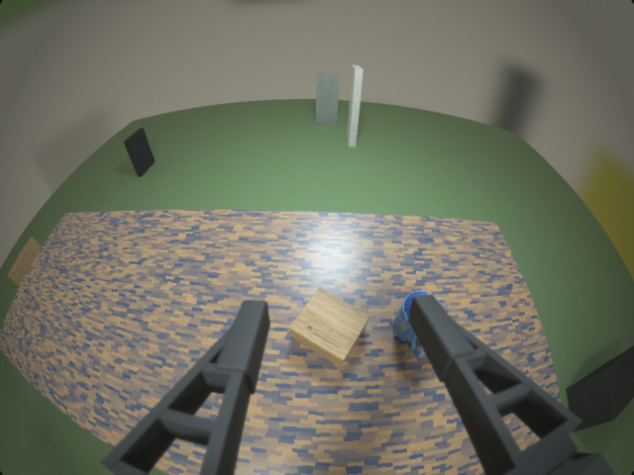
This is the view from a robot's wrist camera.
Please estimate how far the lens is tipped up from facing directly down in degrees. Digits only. 42
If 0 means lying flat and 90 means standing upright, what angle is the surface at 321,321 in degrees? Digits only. 0
